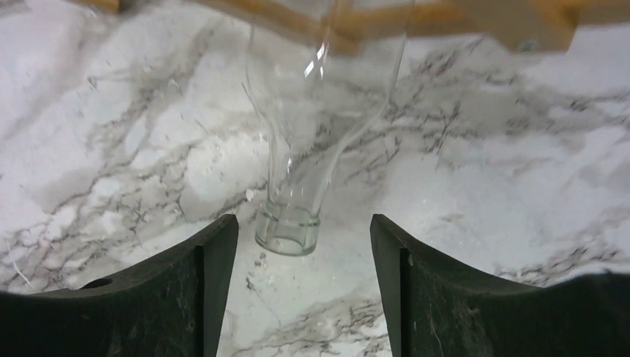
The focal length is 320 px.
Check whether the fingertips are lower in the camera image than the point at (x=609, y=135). yes
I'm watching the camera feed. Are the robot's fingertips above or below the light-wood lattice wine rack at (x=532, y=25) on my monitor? below
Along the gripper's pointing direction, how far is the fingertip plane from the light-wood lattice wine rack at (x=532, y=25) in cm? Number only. 11.5
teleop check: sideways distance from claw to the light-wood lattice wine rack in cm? 13.6 right
